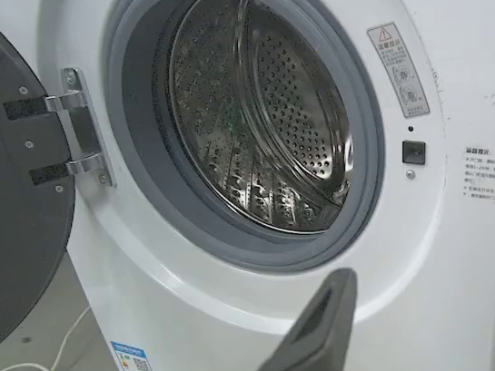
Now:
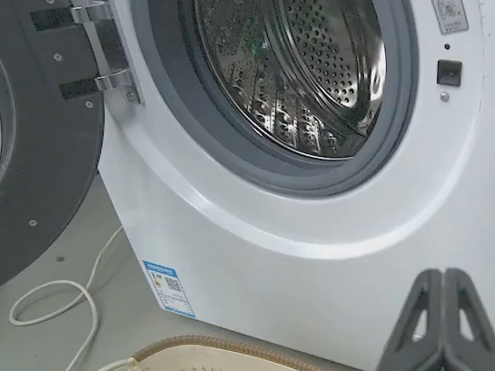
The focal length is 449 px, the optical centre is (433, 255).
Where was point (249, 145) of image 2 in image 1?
[222, 223]
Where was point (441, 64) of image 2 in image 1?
[406, 145]
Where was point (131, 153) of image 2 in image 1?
[101, 234]
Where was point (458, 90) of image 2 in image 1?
[423, 168]
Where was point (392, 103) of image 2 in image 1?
[361, 181]
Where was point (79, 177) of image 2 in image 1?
[47, 259]
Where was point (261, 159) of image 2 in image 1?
[234, 236]
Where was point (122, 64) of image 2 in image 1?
[94, 149]
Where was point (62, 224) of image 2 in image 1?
[25, 309]
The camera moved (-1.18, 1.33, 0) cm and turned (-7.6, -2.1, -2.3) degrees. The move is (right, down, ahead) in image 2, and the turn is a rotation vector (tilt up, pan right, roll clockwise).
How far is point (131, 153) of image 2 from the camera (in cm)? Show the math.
Same point in image 1: (101, 234)
Lens distortion: too large to triangulate
Estimated depth ≈ 58.9 cm
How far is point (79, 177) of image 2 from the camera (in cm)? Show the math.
Same point in image 1: (47, 259)
Lens distortion: too large to triangulate
Estimated depth ≈ 52.8 cm
